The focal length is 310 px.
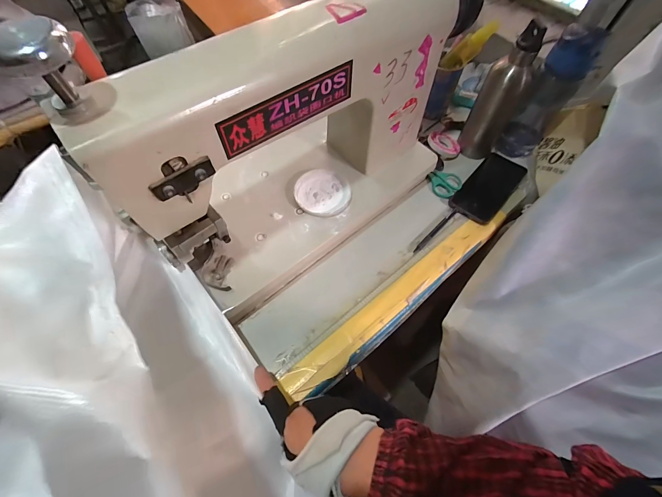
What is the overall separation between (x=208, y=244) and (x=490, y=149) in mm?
568

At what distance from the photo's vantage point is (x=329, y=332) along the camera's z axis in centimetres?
45.7

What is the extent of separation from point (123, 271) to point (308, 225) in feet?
0.87

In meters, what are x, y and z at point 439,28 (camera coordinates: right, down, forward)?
(0.137, -0.277, 0.389)

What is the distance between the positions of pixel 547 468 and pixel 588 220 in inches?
16.67

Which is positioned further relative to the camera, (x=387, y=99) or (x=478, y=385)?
(x=478, y=385)

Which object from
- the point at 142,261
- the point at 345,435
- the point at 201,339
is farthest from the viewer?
the point at 142,261

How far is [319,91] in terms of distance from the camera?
0.33 metres

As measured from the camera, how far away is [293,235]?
474 mm

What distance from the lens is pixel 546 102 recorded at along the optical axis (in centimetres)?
56.3

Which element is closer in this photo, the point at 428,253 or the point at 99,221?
the point at 99,221

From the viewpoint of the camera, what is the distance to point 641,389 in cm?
50.4

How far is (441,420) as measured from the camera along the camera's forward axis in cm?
75.8

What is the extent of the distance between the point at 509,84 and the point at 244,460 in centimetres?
64.5

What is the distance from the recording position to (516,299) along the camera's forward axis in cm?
56.3

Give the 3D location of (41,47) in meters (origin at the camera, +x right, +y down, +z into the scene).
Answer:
(-0.192, -0.133, 0.205)

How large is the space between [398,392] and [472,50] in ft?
3.26

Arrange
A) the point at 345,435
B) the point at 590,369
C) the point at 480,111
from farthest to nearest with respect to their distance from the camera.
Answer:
the point at 480,111, the point at 590,369, the point at 345,435

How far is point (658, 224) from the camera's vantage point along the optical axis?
0.49m

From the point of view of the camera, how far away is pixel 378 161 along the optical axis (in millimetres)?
513

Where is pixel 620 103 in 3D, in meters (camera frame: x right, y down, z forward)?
(0.386, -0.193, 0.411)

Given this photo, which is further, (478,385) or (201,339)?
(478,385)

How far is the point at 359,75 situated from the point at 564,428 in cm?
71.2
